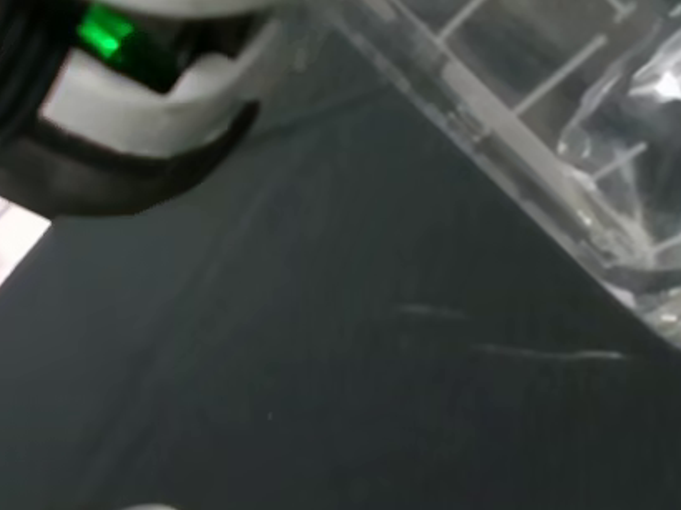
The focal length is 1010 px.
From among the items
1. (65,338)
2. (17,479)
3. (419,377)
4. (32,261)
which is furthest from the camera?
(32,261)

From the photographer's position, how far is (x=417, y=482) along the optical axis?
328 millimetres

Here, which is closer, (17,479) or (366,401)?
(366,401)

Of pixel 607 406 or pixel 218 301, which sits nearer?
pixel 607 406

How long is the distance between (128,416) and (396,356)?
15.2cm

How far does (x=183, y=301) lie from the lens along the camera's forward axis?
53.5cm

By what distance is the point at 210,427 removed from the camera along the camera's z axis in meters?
0.428

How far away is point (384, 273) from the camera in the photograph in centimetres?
44.1

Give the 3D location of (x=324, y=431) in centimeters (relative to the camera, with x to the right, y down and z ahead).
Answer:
(-0.6, 6.6, 38.0)

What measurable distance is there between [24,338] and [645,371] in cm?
42.6

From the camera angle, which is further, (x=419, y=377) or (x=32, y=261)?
(x=32, y=261)

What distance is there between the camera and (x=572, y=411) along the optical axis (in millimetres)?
313

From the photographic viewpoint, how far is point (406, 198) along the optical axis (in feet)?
1.574

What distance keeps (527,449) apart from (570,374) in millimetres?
31

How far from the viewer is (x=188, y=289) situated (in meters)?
0.543

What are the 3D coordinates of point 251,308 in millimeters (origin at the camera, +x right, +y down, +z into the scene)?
(-42, 26, 487)

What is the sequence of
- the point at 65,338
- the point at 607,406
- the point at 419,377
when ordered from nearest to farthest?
the point at 607,406, the point at 419,377, the point at 65,338

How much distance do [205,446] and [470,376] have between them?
0.126 m

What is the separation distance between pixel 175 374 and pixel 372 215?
120mm

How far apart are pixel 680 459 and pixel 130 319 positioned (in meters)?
0.348

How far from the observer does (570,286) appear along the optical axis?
0.360 meters

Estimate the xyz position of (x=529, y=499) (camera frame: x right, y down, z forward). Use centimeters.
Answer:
(5.5, 7.2, 29.6)

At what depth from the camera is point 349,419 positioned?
0.376m
